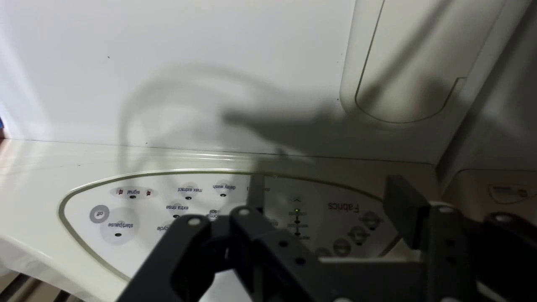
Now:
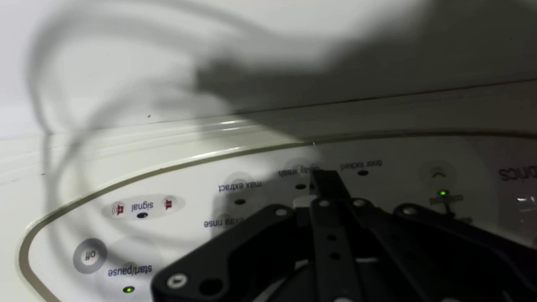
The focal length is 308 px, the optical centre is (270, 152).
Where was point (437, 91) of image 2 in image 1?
[310, 156]
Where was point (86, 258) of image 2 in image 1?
[97, 215]
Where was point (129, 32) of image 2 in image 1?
[147, 101]
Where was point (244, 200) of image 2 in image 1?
[190, 197]
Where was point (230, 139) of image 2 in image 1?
[190, 163]
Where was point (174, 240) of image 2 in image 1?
[148, 213]
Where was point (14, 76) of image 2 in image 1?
[80, 111]
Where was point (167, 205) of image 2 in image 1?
[147, 193]
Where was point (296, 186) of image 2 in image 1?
[220, 194]
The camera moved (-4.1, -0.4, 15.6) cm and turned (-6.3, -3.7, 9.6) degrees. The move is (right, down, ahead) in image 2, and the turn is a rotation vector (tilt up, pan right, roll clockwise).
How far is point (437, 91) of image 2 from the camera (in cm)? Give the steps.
Same point in image 1: (310, 156)
Lens distortion: small
Corrected for the turn = (310, 156) rotated by (6.3, 3.7, -9.6) degrees = (328, 114)
Parallax in x = 328 − 437 = -109 px
Pixels from centre = 328 − 270 = 58 px
Depth = (focal length × move right − pixels from centre × move ahead) ÷ parallax = (308 × (-4.1) − 58 × 15.6) ÷ (-109) = (-1262.8 − 904.8) ÷ (-109) = -2167.6 ÷ (-109) = 19.9 cm
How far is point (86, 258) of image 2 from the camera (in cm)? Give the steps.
Same point in image 1: (97, 215)
Lens distortion: small
Corrected for the turn = (97, 215) rotated by (6.3, 3.7, -9.6) degrees = (135, 204)
Parallax in y = 204 − 258 = -54 px
Pixels from centre = 204 − 152 = 52 px
Depth = (focal length × move down − pixels from centre × move ahead) ÷ parallax = (308 × (-0.4) − 52 × 15.6) ÷ (-54) = (-123.2 − 811.2) ÷ (-54) = -934.4 ÷ (-54) = 17.3 cm
